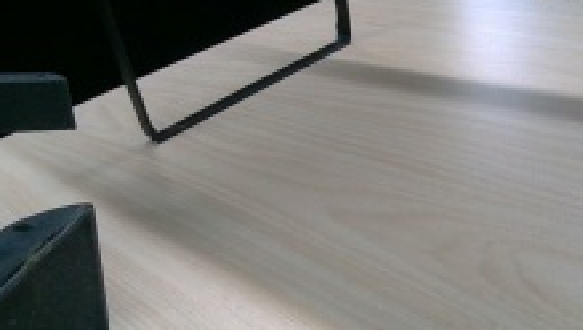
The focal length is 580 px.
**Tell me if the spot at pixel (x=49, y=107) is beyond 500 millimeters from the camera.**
nope

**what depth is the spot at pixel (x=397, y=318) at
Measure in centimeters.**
21.2 centimeters

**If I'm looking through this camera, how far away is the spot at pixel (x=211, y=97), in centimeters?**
44.1 centimeters

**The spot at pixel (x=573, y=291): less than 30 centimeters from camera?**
yep

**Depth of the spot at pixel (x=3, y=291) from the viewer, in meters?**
0.069 meters

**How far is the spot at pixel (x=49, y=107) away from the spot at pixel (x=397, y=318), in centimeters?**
16.5 centimeters

